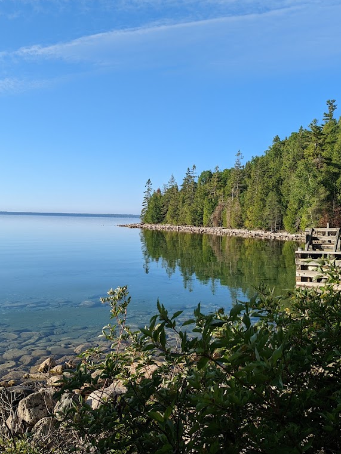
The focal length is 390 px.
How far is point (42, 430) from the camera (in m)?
4.293
